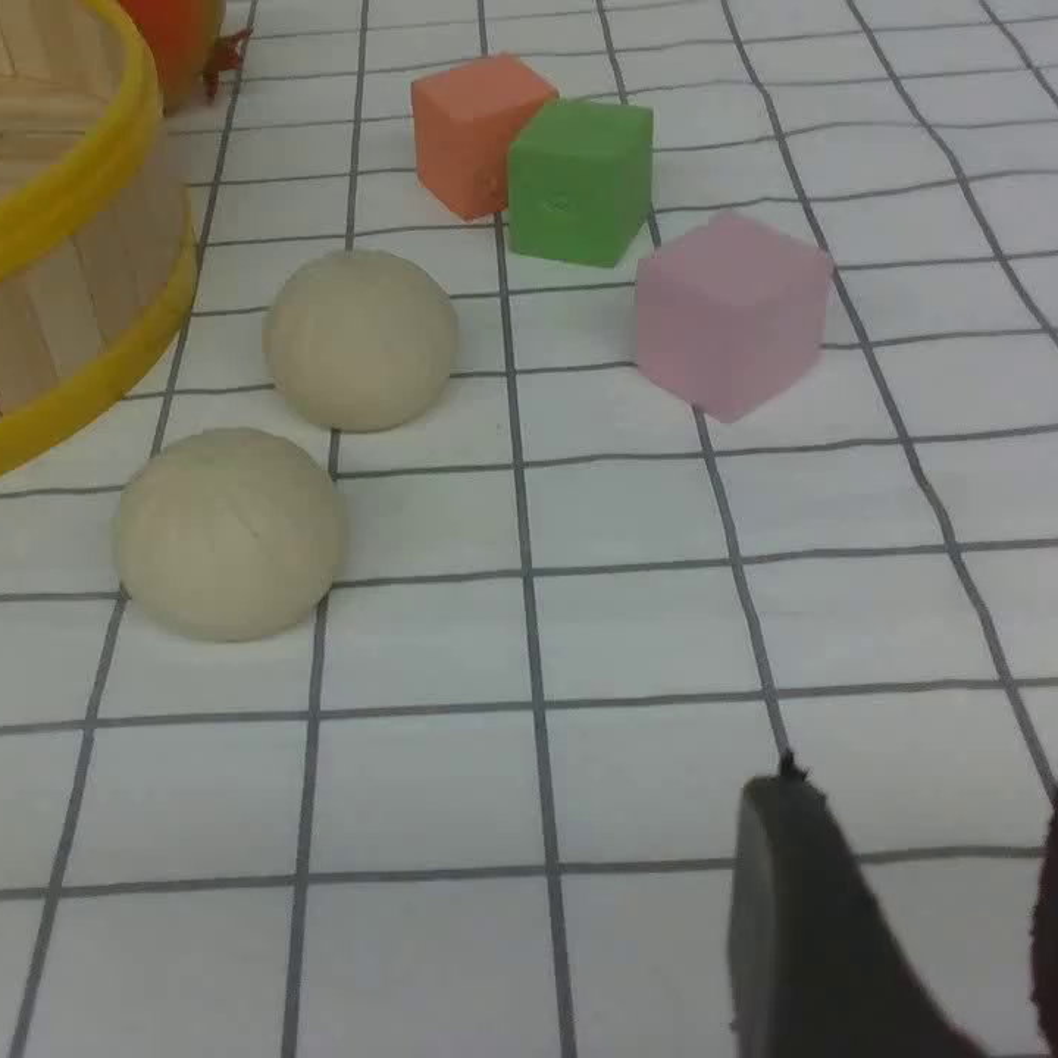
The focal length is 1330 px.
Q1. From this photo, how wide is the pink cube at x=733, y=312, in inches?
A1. Approximately 2.0 inches.

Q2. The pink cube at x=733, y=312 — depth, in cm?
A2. Approximately 32.1 centimeters.

